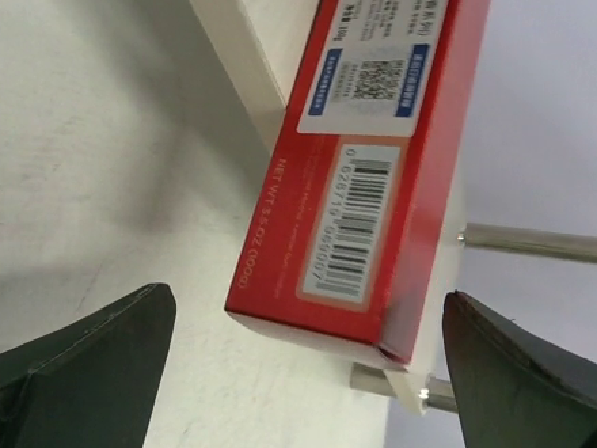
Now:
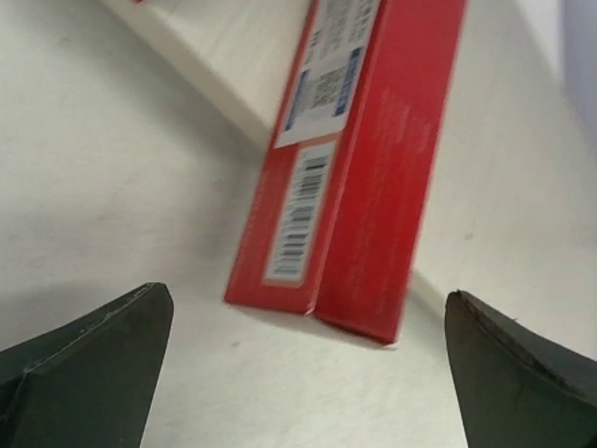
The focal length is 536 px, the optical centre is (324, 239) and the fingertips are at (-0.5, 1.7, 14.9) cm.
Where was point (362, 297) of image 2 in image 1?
[405, 321]
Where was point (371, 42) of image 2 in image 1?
[440, 45]
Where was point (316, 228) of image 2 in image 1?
[382, 245]
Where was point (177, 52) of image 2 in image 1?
out of view
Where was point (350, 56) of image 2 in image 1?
[411, 51]
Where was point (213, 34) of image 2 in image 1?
out of view
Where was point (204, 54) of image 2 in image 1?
[245, 1]
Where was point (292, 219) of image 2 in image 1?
[340, 226]
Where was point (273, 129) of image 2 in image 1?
[289, 108]
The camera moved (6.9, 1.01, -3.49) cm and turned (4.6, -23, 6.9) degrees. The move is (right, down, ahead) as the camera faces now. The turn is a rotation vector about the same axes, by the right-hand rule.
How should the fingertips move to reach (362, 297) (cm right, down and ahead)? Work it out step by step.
Match in image 1: (405, 321)
Lens distortion: small
With the camera's turn undone = (405, 321) rotated by (-4.6, 23, -6.9) degrees = (672, 357)
Parallax in x = 672 - 362 = 310 px
Pixels from centre = 672 - 324 = 348 px
Depth = (focal length × move right - pixels from centre × move ahead) / parallax = (536 × 6.9 - 348 × (-3.49)) / 310 = (3698.4 - (-1214.52)) / 310 = 4912.92 / 310 = 15.8 cm
Right of the camera = (x - centre x) × depth / focal length = (362 - 324) × 15.8 / 536 = 1.1 cm
Down from the camera = (y - centre y) × depth / focal length = (297 - 239) × 15.8 / 536 = 1.7 cm
Offset = (right, down, depth) - fingertips = (1.1, 1.7, 15.8) - (-0.5, 1.7, 14.9) = (1.6, 0.0, 0.9) cm
Between the fingers? maybe
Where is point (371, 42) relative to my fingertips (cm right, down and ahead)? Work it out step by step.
Match in image 1: (440, 45)
Lens distortion: small
With the camera's turn undone = (440, 45) rotated by (-4.6, 23, -6.9) degrees = (666, 34)
Parallax in x = 666 - 371 = 295 px
Pixels from centre = 666 - 324 = 342 px
Depth = (focal length × move right - pixels from centre × move ahead) / parallax = (536 × 6.9 - 342 × (-3.49)) / 295 = (3698.4 - (-1193.58)) / 295 = 4891.98 / 295 = 16.6 cm
Right of the camera = (x - centre x) × depth / focal length = (371 - 324) × 16.6 / 536 = 1.5 cm
Down from the camera = (y - centre y) × depth / focal length = (42 - 239) × 16.6 / 536 = -6.1 cm
Offset = (right, down, depth) - fingertips = (1.5, -6.1, 16.6) - (-0.5, 1.7, 14.9) = (2.0, -7.8, 1.7) cm
Between the fingers? no
